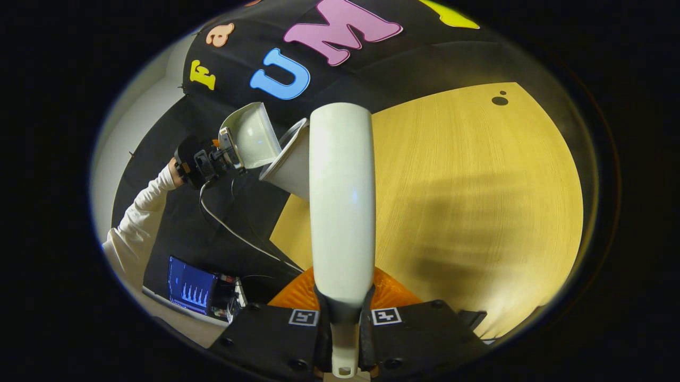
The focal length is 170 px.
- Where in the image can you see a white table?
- white table not visible
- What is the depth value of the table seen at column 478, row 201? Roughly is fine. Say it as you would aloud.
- twenty-four centimetres
